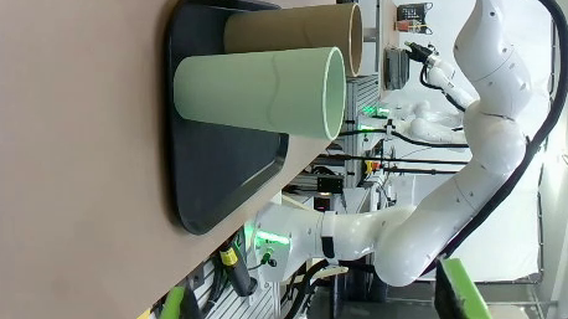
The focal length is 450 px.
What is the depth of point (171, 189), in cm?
43.4
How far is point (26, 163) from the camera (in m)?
0.246
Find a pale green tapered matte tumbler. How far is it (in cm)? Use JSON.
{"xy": [289, 92], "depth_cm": 37.0}
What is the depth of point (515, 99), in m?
0.703
